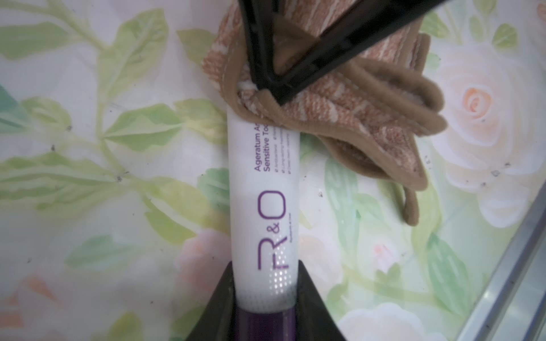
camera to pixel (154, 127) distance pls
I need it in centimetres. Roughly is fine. ~10 centimetres
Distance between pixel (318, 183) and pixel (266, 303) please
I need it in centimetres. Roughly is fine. ~6 centimetres
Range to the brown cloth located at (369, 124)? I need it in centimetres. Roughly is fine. ~9 centimetres
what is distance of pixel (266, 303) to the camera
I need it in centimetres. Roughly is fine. ~7 centimetres
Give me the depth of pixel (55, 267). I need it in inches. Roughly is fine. ~3 inches
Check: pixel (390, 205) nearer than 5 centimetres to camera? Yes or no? no
